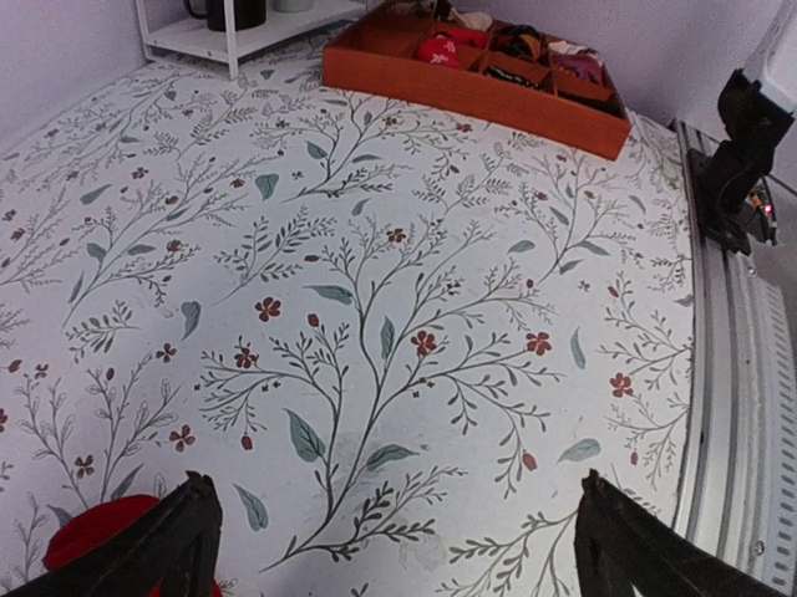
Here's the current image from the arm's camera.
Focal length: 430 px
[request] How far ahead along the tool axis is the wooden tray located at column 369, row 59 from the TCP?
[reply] Approximately 39.8 cm.
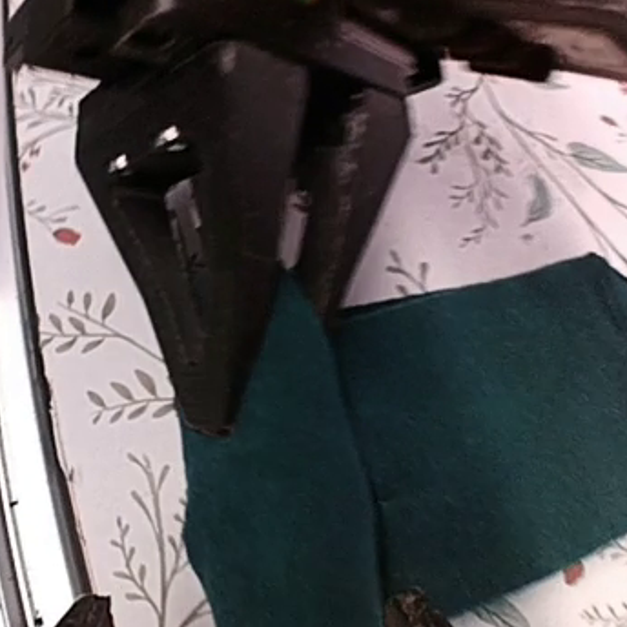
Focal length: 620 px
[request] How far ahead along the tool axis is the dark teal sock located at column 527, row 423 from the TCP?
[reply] Approximately 6.2 cm.
